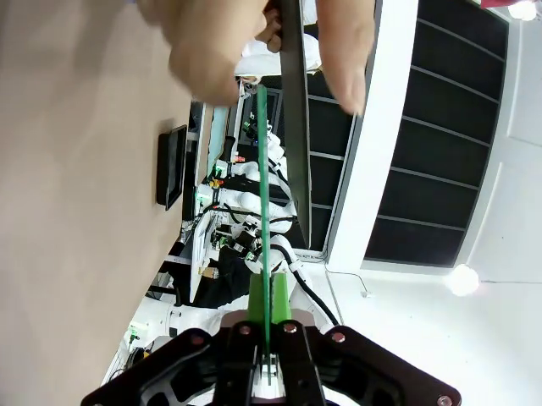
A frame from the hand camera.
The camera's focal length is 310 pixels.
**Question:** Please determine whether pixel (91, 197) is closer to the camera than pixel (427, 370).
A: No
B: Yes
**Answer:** B

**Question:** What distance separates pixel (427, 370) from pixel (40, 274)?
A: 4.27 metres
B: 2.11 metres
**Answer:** A

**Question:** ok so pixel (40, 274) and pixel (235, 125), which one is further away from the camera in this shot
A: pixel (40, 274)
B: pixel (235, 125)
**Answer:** B

